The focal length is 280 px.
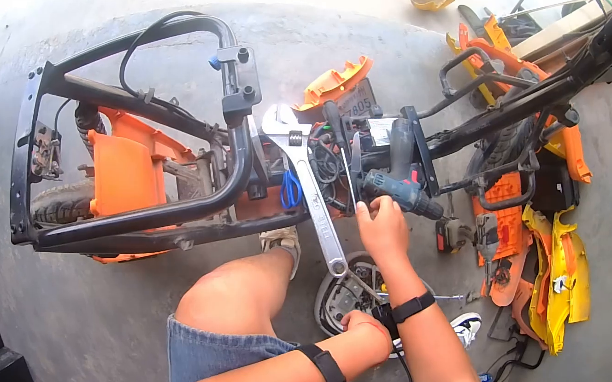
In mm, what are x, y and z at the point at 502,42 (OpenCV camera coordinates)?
(886, -674, 921)

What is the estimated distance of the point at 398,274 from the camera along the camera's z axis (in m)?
0.42

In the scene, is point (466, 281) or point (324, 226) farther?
point (466, 281)

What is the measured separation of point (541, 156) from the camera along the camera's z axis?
2.520 feet

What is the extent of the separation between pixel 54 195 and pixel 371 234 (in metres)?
0.58

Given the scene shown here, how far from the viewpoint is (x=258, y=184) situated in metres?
0.53

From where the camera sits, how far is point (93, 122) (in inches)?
12.95

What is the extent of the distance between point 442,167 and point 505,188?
1.081ft

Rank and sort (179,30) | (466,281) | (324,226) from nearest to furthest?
(179,30), (324,226), (466,281)

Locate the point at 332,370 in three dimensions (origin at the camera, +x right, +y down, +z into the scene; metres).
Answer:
(0.030, 0.199, 0.268)

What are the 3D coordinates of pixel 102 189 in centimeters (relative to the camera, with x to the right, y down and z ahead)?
(-27.7, -0.3, 31.6)

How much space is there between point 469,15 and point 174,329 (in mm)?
1925

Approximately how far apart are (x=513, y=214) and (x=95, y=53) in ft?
4.33

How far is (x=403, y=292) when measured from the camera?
15.84 inches

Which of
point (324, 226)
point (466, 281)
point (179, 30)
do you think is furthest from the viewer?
point (466, 281)

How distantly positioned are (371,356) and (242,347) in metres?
0.15

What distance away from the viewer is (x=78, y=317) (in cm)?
66.1

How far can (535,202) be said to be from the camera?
2.817 feet

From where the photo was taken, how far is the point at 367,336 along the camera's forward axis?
1.039 feet

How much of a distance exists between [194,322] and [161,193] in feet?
1.11

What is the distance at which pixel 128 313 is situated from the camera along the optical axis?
0.71 m
